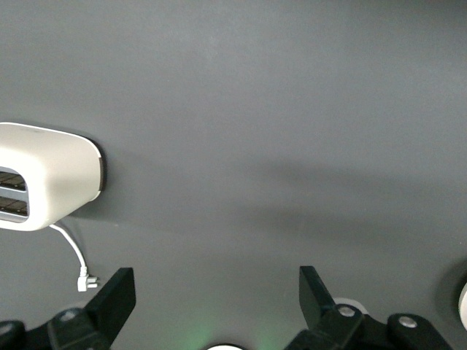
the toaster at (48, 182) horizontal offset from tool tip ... 26.5 centimetres to the left.
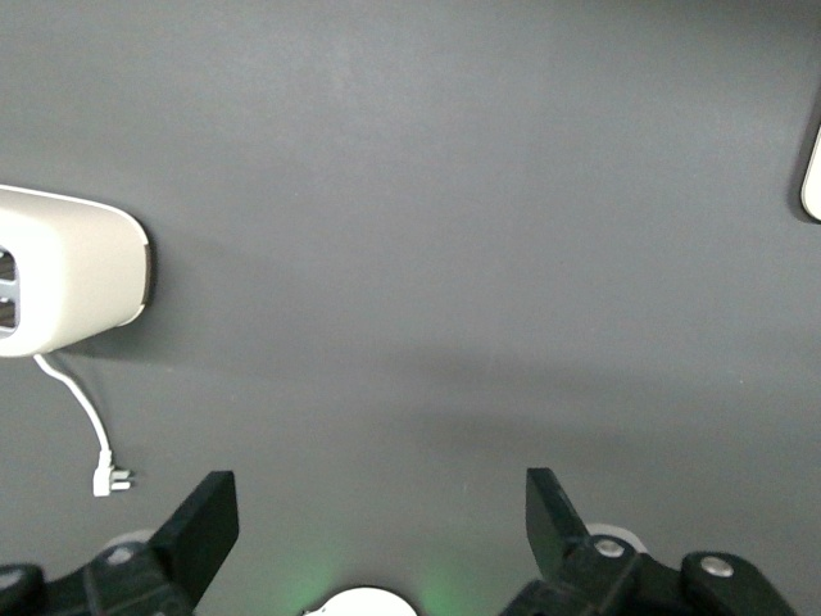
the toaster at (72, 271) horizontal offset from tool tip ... 29.0 centimetres to the left.
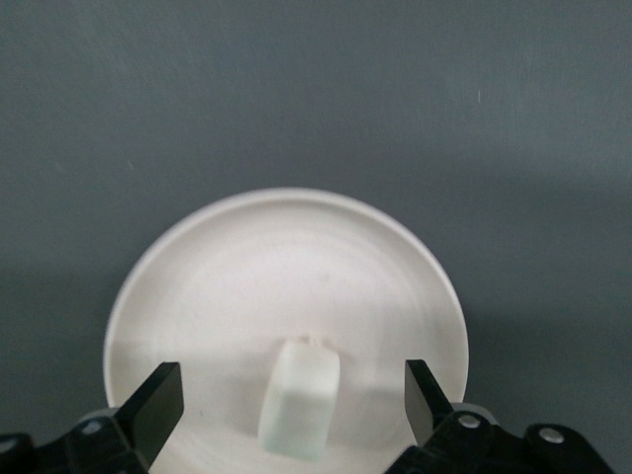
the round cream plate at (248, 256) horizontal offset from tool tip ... 3.1 centimetres to the left.
